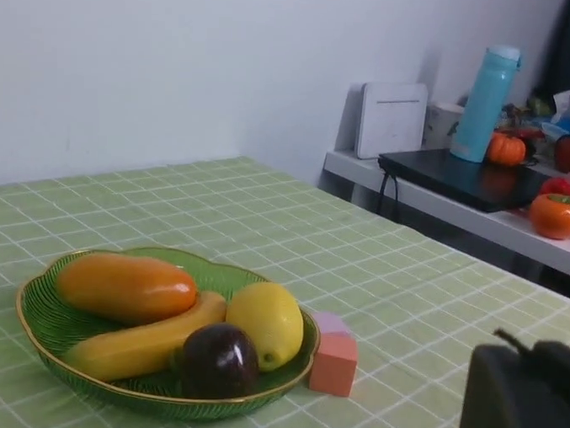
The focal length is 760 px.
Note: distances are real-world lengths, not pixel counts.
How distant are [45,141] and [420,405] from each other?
0.54 meters

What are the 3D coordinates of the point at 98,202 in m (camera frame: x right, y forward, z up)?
(-0.220, 0.887, 0.013)

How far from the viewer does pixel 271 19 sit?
3.671ft

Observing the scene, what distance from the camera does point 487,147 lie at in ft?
4.72

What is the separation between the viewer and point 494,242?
1.19m

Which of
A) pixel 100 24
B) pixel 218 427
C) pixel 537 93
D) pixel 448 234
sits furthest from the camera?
pixel 537 93

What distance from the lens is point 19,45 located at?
83.0 cm

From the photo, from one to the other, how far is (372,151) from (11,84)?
73.6 cm

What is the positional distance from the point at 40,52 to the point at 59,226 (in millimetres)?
208

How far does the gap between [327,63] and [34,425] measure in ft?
2.93

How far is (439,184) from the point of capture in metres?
1.27

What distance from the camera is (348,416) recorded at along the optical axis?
59.4 centimetres

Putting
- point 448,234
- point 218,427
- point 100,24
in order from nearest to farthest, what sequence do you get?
point 218,427, point 100,24, point 448,234

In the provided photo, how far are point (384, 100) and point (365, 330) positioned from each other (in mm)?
741

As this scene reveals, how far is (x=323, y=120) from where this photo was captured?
4.339 ft

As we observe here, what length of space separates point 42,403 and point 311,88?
83.9cm

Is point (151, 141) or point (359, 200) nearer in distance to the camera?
point (151, 141)

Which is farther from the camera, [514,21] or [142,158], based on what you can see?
[514,21]

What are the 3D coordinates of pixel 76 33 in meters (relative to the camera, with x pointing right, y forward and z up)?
(-0.246, 0.879, 0.213)

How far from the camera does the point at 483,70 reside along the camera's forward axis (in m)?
1.41

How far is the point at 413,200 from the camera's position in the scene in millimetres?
1288

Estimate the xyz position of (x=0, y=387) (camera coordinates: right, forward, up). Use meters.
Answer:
(-0.202, 0.528, -0.123)
